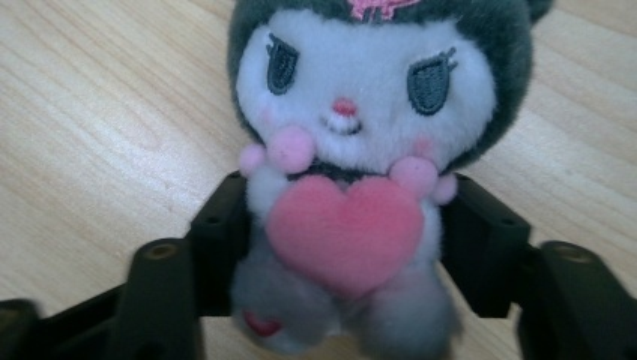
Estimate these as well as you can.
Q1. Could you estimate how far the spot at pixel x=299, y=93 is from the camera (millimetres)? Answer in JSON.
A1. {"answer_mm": 62}

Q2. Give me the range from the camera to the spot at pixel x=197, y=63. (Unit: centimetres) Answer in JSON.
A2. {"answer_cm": 11.1}

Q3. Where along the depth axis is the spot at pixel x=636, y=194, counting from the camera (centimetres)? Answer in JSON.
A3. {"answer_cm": 11.1}

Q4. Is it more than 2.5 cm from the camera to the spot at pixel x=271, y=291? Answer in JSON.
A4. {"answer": true}

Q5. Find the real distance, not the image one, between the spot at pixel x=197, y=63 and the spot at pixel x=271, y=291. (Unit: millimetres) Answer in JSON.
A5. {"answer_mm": 85}

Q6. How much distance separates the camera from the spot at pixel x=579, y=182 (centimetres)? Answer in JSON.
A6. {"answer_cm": 11.1}

